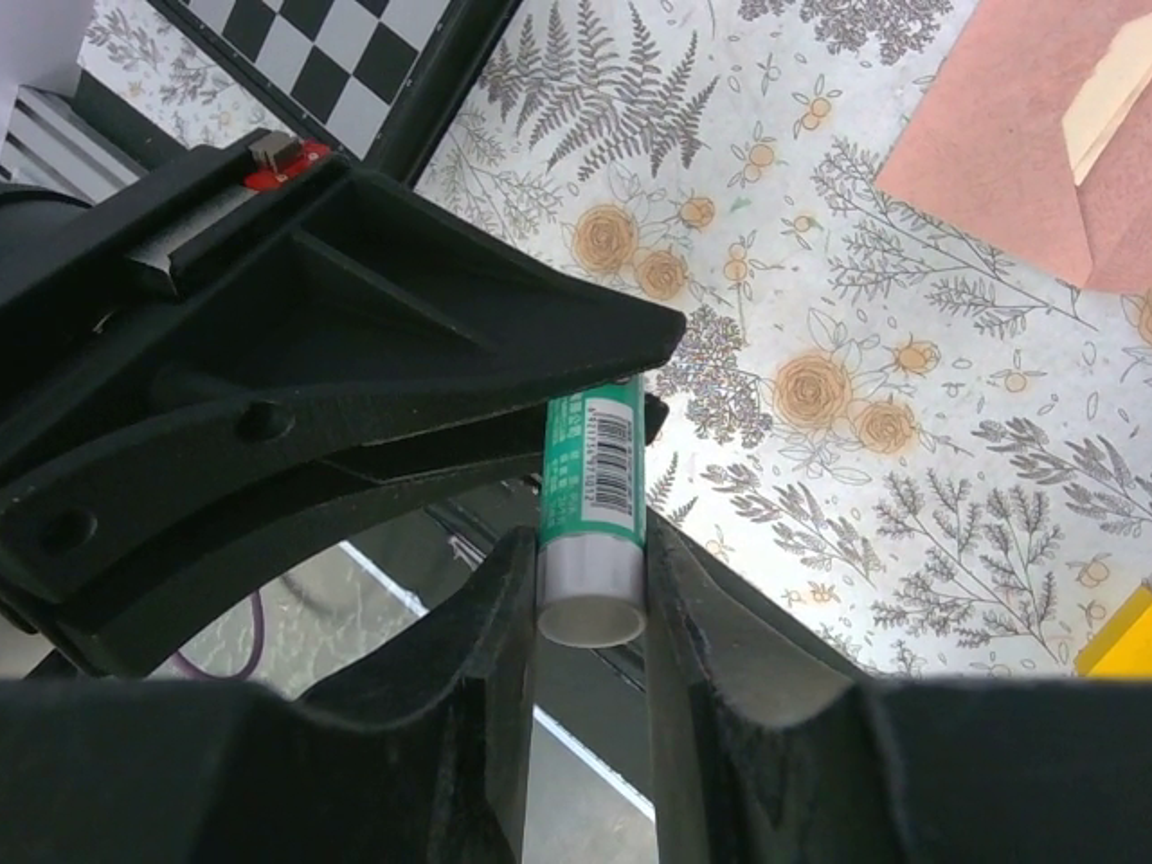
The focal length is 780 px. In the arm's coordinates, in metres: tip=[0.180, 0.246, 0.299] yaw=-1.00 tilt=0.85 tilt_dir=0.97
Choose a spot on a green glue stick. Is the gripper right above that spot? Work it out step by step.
Green glue stick: at (591, 576)
Where the gripper would land: (822, 418)
Offset right in the picture ~ 0.010 m (measured in the arm's xy plane; from this camera angle, the point appears left of the landing spot)
Offset up in the picture ~ -0.001 m
Picture right, in the arm's axes = (cos(yaw), sin(yaw)) = (cos(-1.00), sin(-1.00)) = (0.540, -0.841)
Picture up, in the arm's axes = (-sin(yaw), cos(yaw)) = (0.841, 0.540)
Move = offset right * picture right + offset up * picture up = 0.010 * (0.540, -0.841) + (-0.001) * (0.841, 0.540) = (0.005, -0.009) m
Goal = tip + move = (0.180, 0.246) + (0.005, -0.009) = (0.185, 0.237) m
Distance to move = sqrt(0.005**2 + (-0.009)**2) = 0.010 m
Lined up (within 0.02 m)? 0.010 < 0.02, so yes
